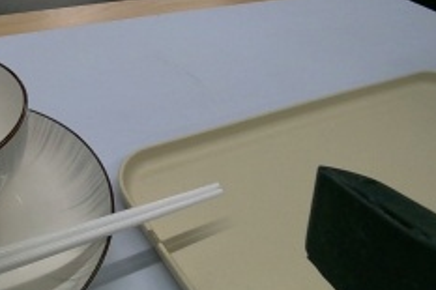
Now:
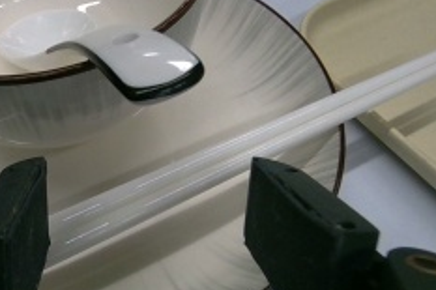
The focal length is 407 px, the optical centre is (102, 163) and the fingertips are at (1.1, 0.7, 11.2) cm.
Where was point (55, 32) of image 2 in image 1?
out of view
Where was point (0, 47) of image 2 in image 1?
out of view
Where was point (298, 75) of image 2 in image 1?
[100, 198]
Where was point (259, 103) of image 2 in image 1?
[77, 216]
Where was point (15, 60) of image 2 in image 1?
out of view
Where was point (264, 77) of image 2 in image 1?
[83, 197]
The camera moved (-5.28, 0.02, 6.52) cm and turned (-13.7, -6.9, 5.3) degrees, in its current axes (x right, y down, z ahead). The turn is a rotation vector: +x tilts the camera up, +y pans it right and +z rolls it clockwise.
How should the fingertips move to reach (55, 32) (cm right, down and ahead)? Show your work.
In image 1: out of view, so can't triangulate
Depth by eye ≈ 17.1 cm
Right of the camera = (x - centre x) × depth / focal length = (55 - 102) × 17.1 / 407 = -2.0 cm
Down from the camera = (y - centre y) × depth / focal length = (32 - 163) × 17.1 / 407 = -5.5 cm
Offset = (right, down, depth) - fingertips = (-2.0, -5.5, 17.1) - (1.1, 0.7, 11.2) = (-3.1, -6.2, 5.9) cm
Would closing now pinch that exact spot? no
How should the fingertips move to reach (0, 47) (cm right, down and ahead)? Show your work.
In image 1: out of view, so can't triangulate
Depth by eye ≈ 16.8 cm
Right of the camera = (x - centre x) × depth / focal length = (0 - 102) × 16.8 / 407 = -4.2 cm
Down from the camera = (y - centre y) × depth / focal length = (47 - 163) × 16.8 / 407 = -4.8 cm
Offset = (right, down, depth) - fingertips = (-4.2, -4.8, 16.8) - (1.1, 0.7, 11.2) = (-5.3, -5.5, 5.6) cm
Would closing now pinch that exact spot? no
